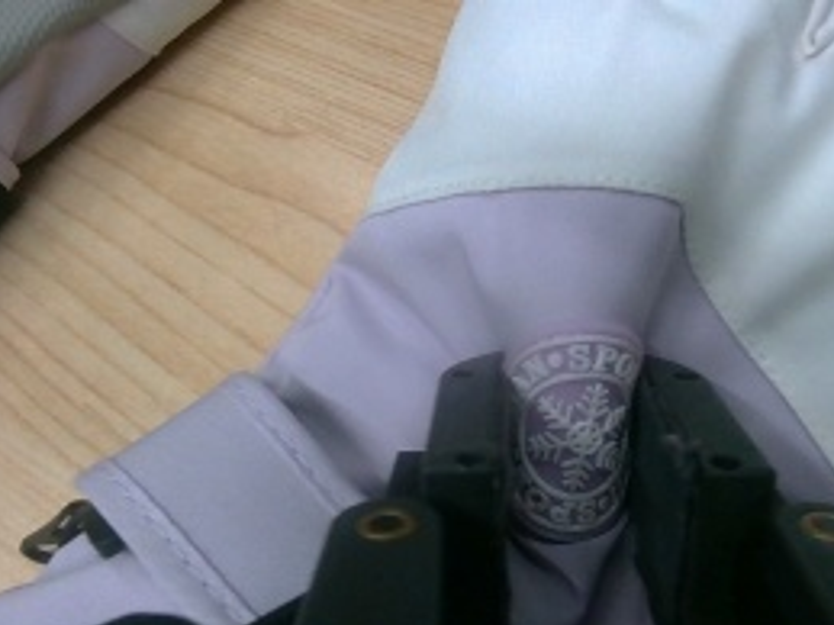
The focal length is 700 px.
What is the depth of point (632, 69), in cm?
9.6
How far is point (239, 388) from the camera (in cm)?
10.3
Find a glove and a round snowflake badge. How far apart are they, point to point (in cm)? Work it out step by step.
Glove: pixel (796, 194), depth ≈ 9.9 cm
Round snowflake badge: pixel (571, 375), depth ≈ 9.2 cm
Difference across the image ≈ 4.2 cm
Depth difference = 9.9 − 9.2 = 0.7 cm
Total distance = √(difference across the image² + depth difference²) = √(4.2² + 0.7²) = 4.3 cm
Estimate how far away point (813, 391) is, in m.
0.097
